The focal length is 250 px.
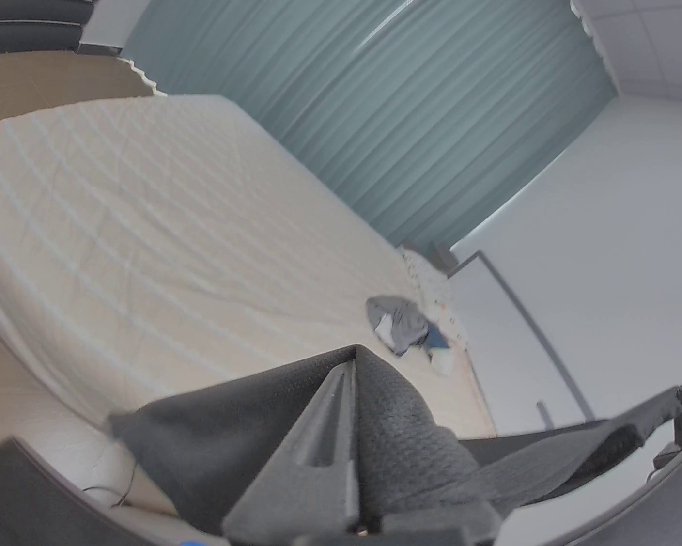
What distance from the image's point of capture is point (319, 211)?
1.199 meters

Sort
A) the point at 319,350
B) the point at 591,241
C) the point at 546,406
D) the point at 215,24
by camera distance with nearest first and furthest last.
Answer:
the point at 319,350 < the point at 546,406 < the point at 591,241 < the point at 215,24

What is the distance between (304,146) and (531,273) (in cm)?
177.5

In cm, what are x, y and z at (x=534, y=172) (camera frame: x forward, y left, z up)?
(165.2, -162.7, 80.6)

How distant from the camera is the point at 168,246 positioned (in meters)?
0.484

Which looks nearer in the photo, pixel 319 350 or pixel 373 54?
pixel 319 350

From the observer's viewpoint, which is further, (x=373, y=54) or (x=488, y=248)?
(x=488, y=248)

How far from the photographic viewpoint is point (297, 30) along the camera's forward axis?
1205mm

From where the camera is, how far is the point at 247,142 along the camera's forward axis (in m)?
1.070

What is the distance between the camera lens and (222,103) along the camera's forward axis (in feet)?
3.700

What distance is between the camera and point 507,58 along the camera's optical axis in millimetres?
1167

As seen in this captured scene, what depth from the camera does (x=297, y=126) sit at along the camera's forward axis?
1.602m

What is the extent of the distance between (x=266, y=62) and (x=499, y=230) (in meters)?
2.145

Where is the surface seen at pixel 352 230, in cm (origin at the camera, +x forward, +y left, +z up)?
(138.2, -6.5, 23.3)

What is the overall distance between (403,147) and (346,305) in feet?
4.437

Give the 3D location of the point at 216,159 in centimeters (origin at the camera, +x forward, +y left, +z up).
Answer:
(79.8, 45.6, 39.5)

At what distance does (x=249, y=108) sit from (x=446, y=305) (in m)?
1.890

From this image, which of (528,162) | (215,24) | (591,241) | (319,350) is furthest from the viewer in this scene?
(528,162)

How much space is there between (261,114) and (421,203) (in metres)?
1.407

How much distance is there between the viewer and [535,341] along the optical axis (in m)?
1.076

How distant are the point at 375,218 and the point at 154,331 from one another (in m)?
1.800

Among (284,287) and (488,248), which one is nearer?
(284,287)

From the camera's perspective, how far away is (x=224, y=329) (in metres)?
0.487
